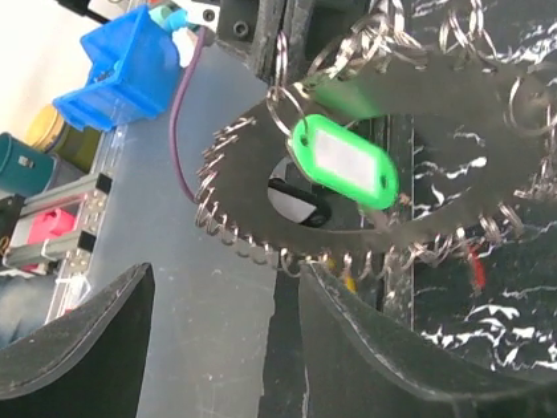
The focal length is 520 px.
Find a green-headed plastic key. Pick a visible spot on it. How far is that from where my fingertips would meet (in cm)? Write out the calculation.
Where the fingertips would meet: pixel (226, 273), depth ≈ 14.9 cm
Green-headed plastic key: pixel (338, 159), depth ≈ 14.4 cm
Forward = object depth - fingertip depth = 14.4 - 14.9 = -0.5 cm
Right of the fingertips ≈ 3.1 cm
Down from the fingertips ≈ -3.2 cm
Total distance = √(forward² + right² + down²) = √((-0.5)² + 3.1² + (-3.2)²) = 4.5 cm
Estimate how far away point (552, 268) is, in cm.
39.3
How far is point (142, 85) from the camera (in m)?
0.86
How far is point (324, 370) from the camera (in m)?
0.11
